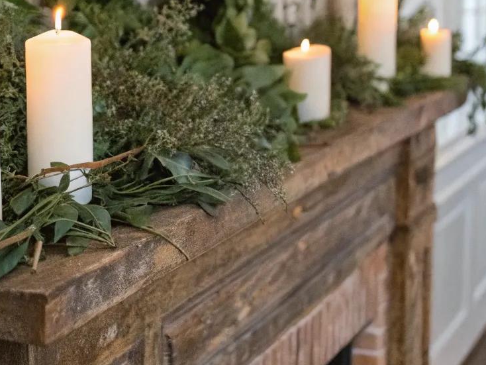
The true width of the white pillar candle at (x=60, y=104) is eight centimetres.
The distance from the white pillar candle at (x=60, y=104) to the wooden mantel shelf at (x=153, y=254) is twenty-three centimetres.
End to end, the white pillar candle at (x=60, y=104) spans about twenty-five centimetres.
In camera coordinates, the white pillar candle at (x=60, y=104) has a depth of two hundred centimetres.
